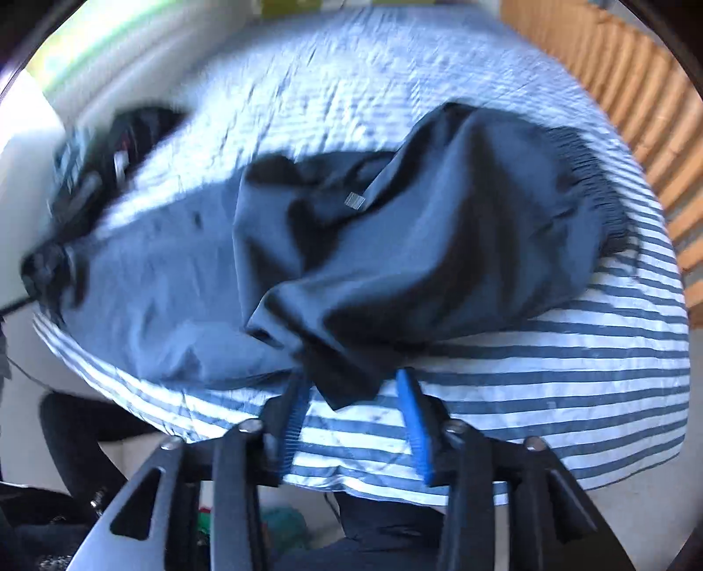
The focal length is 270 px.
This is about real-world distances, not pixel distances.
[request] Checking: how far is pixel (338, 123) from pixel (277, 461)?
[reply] The 3D distance between pixel (338, 123) and pixel (277, 461) comes to 0.365 metres.
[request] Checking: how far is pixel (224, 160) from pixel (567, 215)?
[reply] The 3D distance between pixel (224, 160) and pixel (567, 215) comes to 0.421 metres.
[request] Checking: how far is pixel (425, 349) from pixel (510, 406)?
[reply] The 3D distance between pixel (425, 349) and pixel (510, 406) comes to 0.080 metres.
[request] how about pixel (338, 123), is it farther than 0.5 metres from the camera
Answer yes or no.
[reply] No.
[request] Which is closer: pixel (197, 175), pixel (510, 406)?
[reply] In the comparison between pixel (197, 175) and pixel (510, 406), the closer to the camera is pixel (510, 406).
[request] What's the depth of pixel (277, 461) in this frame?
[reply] The range from the camera to pixel (277, 461) is 0.062 metres.
